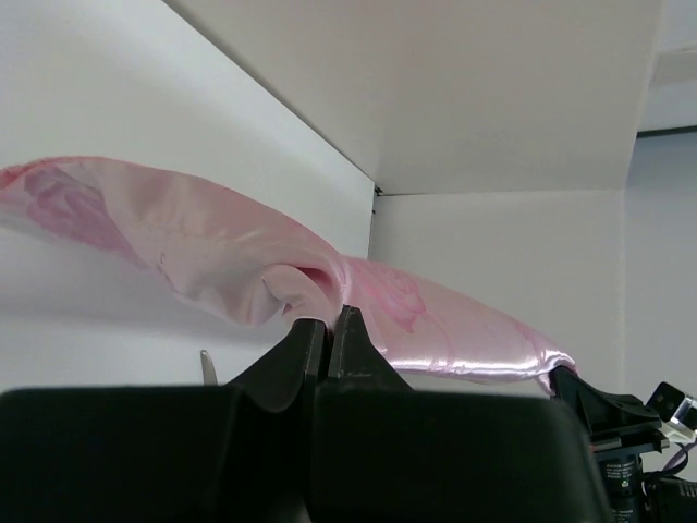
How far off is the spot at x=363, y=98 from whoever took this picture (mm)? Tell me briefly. In this image, the depth of the spot at x=363, y=98 is roughly 714 millimetres.
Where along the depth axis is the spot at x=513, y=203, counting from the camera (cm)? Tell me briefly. The range from the camera to the spot at x=513, y=203 is 100.1 centimetres.
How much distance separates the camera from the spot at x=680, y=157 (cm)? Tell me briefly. The estimated depth of the spot at x=680, y=157 from the camera is 85.7 centimetres.
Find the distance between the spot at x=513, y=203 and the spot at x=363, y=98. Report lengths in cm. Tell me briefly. Straight-line distance, the spot at x=513, y=203 to the spot at x=363, y=98: 48.1 centimetres.
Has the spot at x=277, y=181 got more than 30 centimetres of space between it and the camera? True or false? True.
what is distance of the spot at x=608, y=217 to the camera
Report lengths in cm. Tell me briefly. The spot at x=608, y=217 lies at roughly 89.8 centimetres from the camera.
